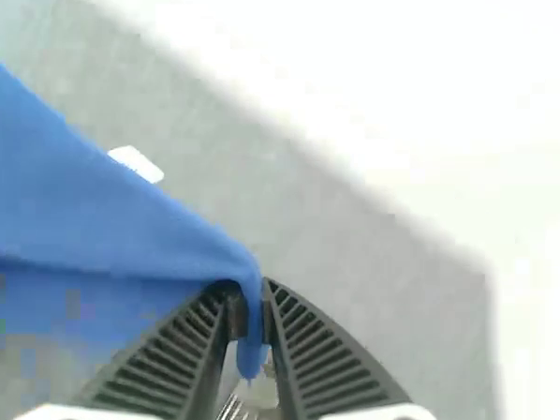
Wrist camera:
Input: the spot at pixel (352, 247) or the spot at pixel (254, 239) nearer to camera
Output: The spot at pixel (254, 239)
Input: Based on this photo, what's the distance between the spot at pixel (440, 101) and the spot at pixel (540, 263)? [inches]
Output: 12 inches
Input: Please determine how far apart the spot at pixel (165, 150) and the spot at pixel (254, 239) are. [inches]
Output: 5 inches
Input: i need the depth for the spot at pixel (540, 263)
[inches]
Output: 25 inches
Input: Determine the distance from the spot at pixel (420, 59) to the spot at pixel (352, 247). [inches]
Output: 9 inches
